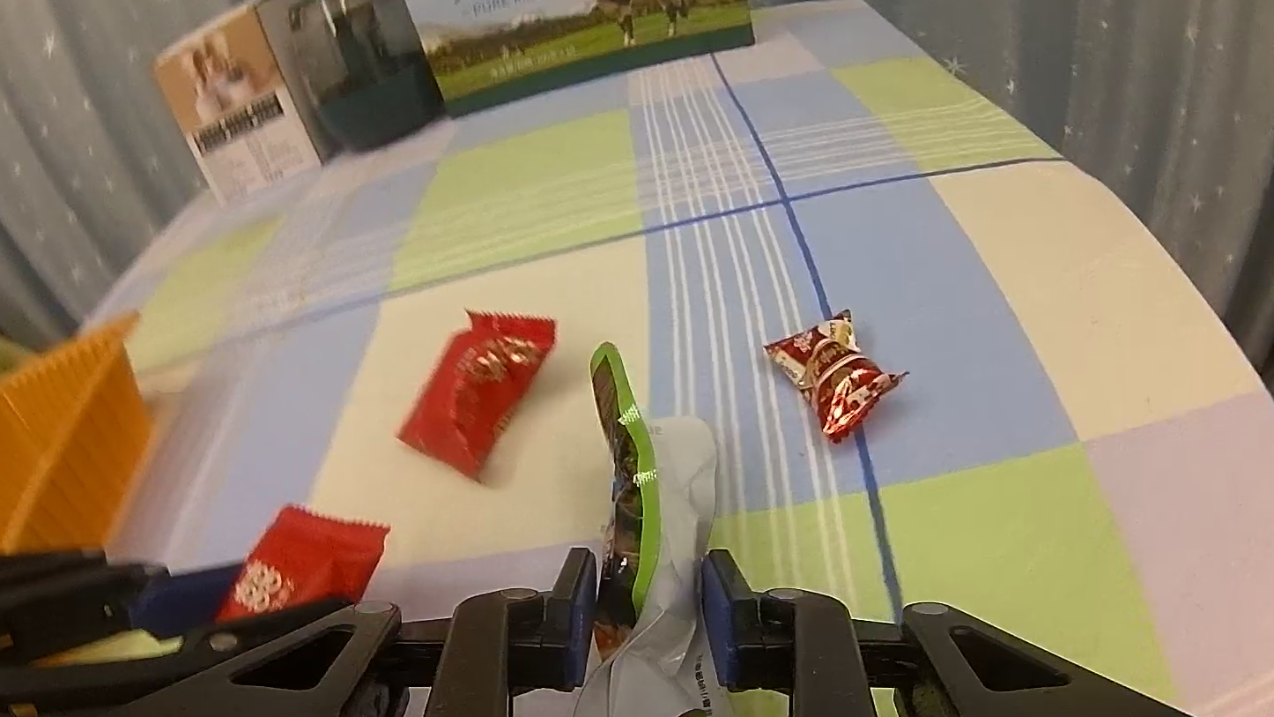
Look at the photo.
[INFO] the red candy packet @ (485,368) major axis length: 63 millimeters
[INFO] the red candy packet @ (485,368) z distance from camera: 239 millimeters
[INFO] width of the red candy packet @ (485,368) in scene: 34 millimeters
